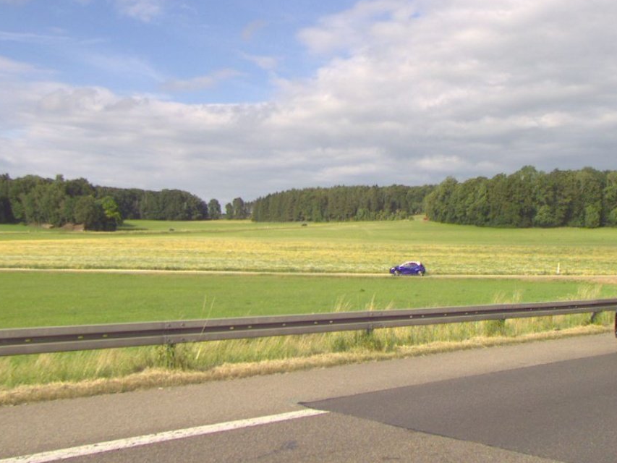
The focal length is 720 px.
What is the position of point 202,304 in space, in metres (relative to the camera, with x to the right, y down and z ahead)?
(-6.54, 4.32, 44.20)

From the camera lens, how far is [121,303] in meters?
44.5

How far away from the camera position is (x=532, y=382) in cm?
923

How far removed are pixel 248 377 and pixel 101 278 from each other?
6940cm

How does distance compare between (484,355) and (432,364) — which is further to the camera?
(484,355)

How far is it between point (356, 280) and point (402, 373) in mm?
62260

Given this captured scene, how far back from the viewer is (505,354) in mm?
12223

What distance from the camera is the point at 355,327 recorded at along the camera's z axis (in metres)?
12.1

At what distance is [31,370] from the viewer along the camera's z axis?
13.2 m

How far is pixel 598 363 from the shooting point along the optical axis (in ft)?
35.8

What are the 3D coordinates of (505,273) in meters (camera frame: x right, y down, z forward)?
(21.07, 4.39, 77.13)

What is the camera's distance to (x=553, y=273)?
77028mm

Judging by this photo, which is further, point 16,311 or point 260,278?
point 260,278

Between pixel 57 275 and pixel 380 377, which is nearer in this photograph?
pixel 380 377

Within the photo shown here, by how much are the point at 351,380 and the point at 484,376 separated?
1.88 metres

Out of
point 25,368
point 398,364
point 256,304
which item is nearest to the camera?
point 398,364

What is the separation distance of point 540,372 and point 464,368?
1.06m

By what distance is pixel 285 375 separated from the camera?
32.4 feet

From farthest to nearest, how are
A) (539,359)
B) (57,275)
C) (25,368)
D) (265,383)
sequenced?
(57,275) → (25,368) → (539,359) → (265,383)

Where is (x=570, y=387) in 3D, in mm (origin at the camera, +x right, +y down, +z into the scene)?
(3223, 1853, 8839)

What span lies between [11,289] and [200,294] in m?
16.7

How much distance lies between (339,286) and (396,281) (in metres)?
10.1

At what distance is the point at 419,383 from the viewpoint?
30.0ft
